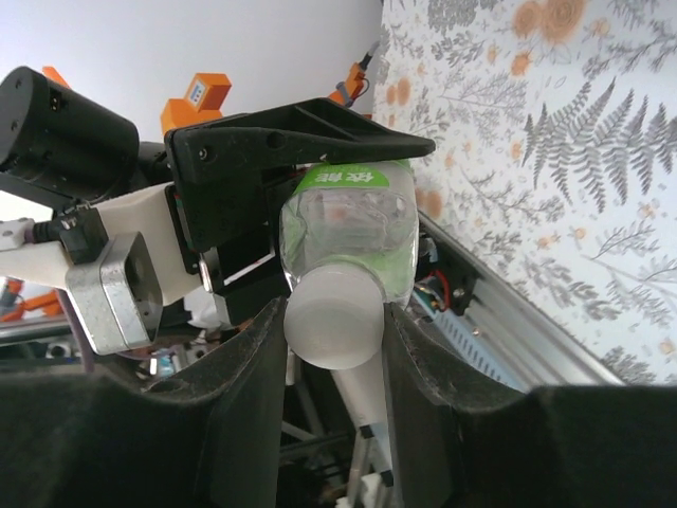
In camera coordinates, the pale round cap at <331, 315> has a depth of 126mm.
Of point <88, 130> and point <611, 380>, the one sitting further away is point <611, 380>.
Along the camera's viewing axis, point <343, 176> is 185mm out.
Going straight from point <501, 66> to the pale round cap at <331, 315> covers 399mm.
